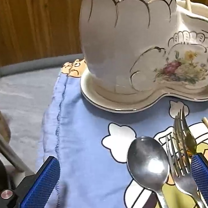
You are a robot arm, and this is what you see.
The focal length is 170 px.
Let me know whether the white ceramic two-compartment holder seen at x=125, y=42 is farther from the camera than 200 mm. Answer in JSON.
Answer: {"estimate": false}
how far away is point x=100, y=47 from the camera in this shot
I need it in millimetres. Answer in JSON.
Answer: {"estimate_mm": 139}
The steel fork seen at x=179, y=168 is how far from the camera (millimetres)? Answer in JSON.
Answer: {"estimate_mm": 152}
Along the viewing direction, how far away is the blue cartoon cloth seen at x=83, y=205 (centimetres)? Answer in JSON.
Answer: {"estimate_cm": 13.0}
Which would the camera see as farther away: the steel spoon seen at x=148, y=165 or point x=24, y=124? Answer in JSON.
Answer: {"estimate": "point x=24, y=124"}
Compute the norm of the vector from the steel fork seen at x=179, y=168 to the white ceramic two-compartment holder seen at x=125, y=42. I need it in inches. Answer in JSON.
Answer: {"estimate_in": 5.0}
